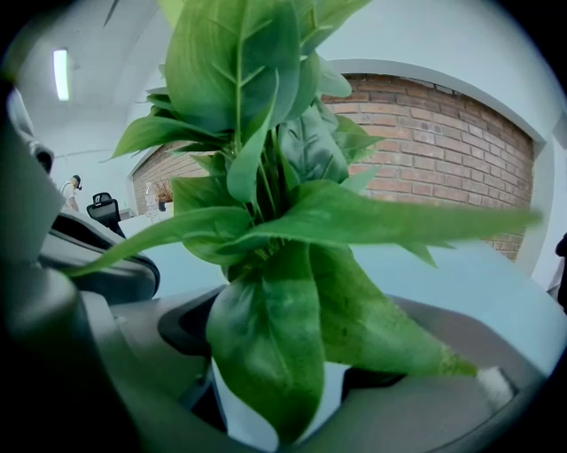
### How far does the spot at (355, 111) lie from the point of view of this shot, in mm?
431

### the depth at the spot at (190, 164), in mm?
874

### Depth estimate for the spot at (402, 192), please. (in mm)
459

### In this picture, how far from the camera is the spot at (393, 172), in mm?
454

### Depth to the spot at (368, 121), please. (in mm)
426

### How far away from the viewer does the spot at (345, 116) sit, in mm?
457

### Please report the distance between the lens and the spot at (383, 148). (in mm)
441

